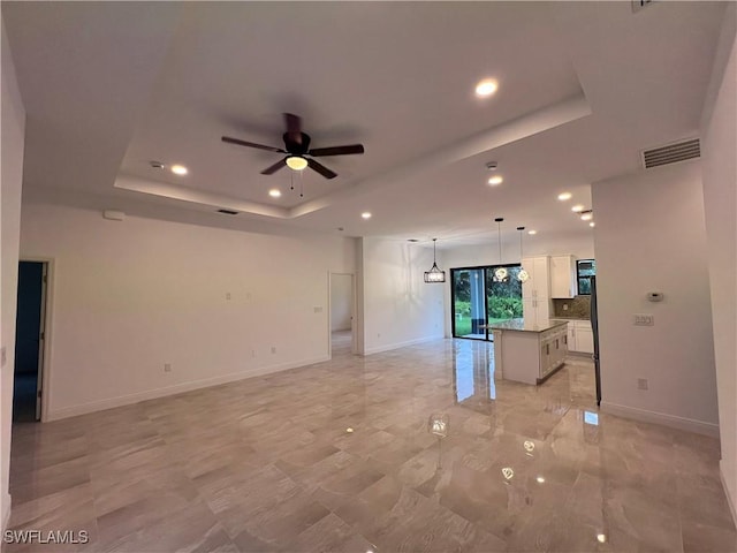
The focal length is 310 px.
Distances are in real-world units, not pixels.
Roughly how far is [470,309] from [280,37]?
963 centimetres

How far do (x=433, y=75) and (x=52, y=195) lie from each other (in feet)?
16.1

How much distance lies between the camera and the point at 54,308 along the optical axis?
4016 millimetres

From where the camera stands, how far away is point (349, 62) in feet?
7.03

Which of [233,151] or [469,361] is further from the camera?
[469,361]

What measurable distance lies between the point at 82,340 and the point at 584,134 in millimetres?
6262

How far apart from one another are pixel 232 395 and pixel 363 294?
151 inches

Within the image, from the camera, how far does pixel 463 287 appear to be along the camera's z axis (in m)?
10.5

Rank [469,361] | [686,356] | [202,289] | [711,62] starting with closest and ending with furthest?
[711,62] < [686,356] < [202,289] < [469,361]

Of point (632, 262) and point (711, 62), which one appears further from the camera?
point (632, 262)

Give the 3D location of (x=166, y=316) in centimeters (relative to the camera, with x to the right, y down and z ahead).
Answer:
(-316, 62, 492)

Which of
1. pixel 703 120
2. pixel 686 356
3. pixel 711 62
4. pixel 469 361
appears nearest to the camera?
pixel 711 62

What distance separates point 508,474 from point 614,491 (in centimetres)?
74

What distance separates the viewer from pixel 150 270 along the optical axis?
4.82 metres

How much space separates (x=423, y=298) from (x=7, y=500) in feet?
28.4

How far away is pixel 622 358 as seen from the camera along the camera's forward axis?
12.5 feet

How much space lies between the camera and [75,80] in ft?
6.58

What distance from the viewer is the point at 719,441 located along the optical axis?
314 cm

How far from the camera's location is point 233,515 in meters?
2.20

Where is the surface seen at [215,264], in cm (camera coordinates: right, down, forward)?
(-268, -21, 552)

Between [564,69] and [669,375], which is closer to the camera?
[564,69]

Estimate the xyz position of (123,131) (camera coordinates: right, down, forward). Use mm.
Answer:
(-2071, -1223, 2662)

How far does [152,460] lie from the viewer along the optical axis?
9.70 feet
